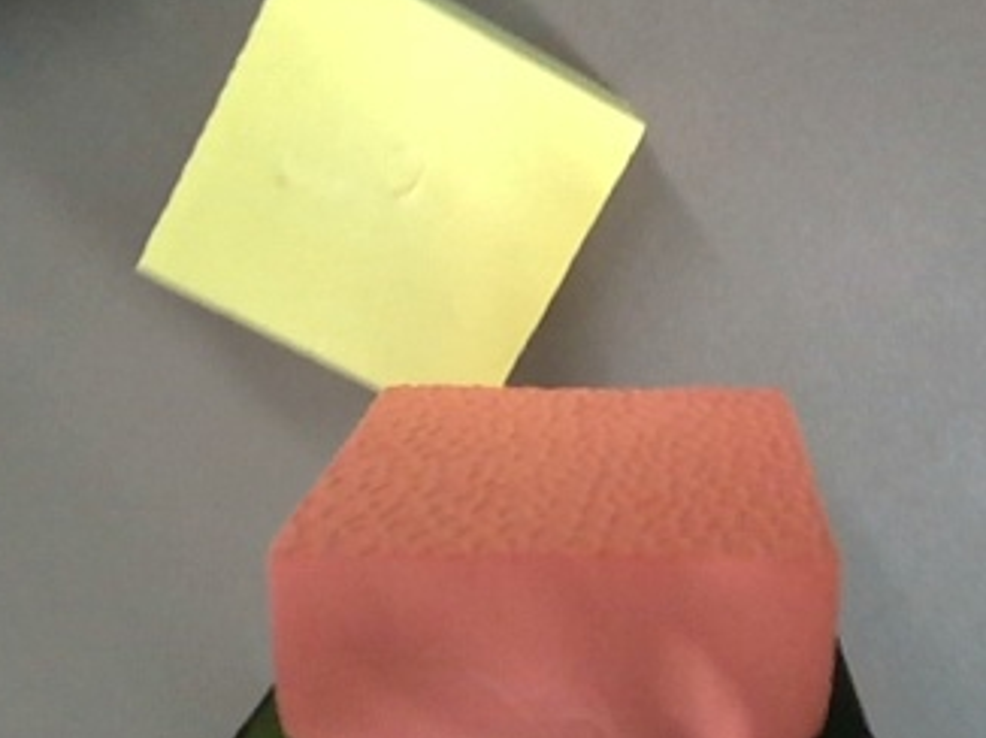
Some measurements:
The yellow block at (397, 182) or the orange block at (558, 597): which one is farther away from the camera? The yellow block.
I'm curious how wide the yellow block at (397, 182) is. About 62 mm.
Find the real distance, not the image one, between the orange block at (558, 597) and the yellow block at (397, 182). About 90 mm.
